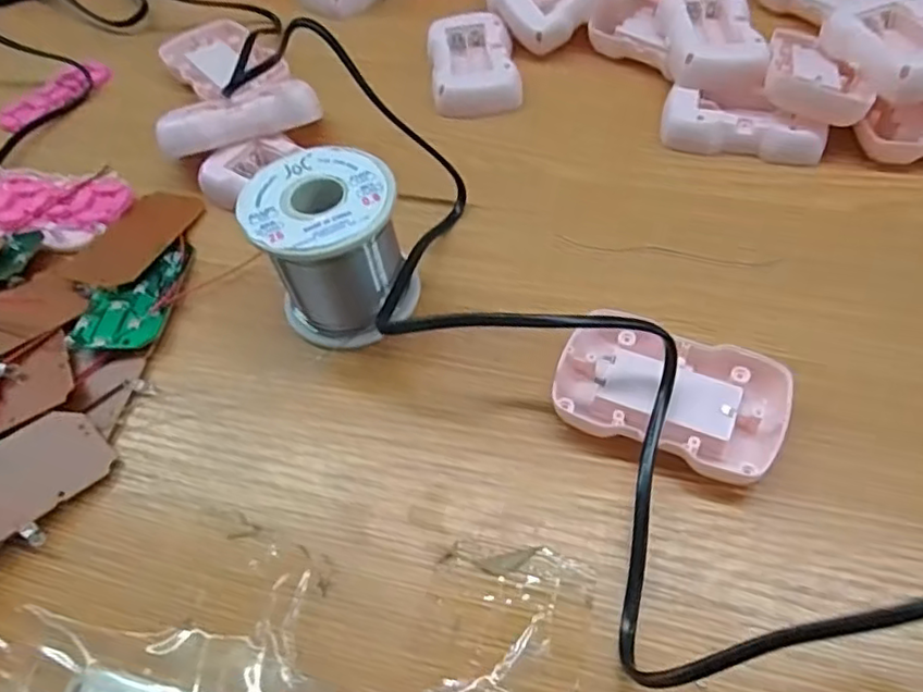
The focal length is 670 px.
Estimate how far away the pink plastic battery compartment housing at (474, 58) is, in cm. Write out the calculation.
Edges: (474, 12), (474, 117)
True span ≈ 6.5 cm
Span in pixels = 117 - 12 = 105 px
Depth = focal length * true span / span in pixels = 670 * 6.5 / 105 = 41.5 cm
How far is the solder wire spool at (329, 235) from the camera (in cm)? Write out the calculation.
Edges: (324, 145), (324, 347)
True span ≈ 8.9 cm
Span in pixels = 347 - 145 = 202 px
Depth = focal length * true span / span in pixels = 670 * 8.9 / 202 = 29.5 cm
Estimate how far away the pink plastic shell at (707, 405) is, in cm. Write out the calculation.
Edges: (560, 356), (787, 431)
True span ≈ 9.6 cm
Span in pixels = sqrt((787 - 560)^2 + (431 - 356)^2) = 239 px
Depth = focal length * true span / span in pixels = 670 * 9.6 / 239 = 26.9 cm
